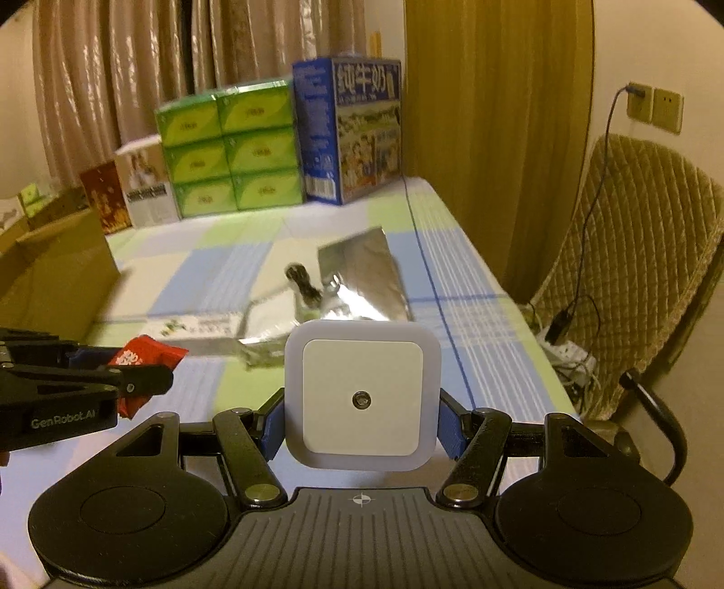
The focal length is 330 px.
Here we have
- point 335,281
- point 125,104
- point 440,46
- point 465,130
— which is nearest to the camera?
point 335,281

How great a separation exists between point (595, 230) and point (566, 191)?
209 millimetres

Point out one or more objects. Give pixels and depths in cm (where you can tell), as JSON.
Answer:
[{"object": "white square night light", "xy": [362, 399], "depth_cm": 11.0}, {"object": "cardboard box", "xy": [54, 272]}, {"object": "quilted chair", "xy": [634, 236], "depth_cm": 50.3}]

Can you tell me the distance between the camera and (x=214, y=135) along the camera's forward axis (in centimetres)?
51.8

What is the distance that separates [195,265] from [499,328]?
0.435 meters

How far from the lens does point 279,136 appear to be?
533 mm

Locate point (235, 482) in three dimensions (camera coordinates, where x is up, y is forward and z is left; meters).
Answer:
(-0.034, 0.060, 0.025)

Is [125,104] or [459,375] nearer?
[459,375]

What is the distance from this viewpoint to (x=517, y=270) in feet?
3.007

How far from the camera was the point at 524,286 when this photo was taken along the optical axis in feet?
3.131

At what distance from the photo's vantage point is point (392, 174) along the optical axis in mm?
705

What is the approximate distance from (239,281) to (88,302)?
0.775 feet

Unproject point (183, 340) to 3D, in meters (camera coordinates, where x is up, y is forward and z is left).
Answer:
(-0.027, 0.315, 0.181)

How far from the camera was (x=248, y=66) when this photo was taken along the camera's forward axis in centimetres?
115.4

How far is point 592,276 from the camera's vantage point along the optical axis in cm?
64.7

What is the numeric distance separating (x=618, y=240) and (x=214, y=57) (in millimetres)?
1620

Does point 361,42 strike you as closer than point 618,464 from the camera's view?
No

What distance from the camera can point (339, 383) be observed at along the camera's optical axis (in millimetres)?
110
